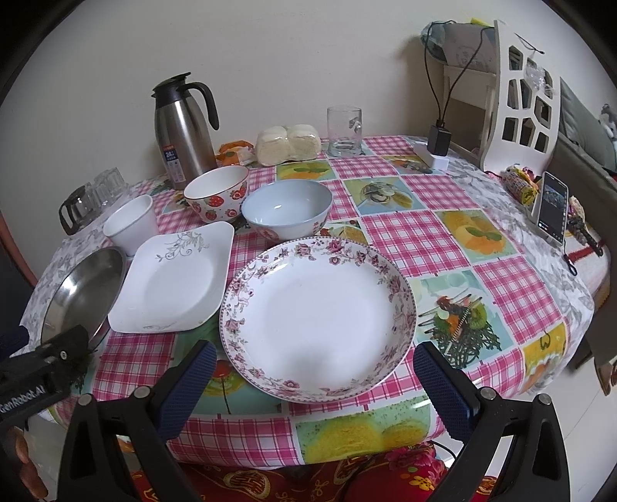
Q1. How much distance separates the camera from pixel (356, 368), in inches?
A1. 7.2 inches.

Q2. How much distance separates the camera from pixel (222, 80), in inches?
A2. 17.8 inches.

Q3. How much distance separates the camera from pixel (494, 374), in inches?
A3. 6.4 inches.

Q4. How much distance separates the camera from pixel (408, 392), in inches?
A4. 6.5 inches.

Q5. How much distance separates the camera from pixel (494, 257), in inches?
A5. 10.3 inches.

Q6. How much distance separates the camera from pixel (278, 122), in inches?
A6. 22.5 inches.

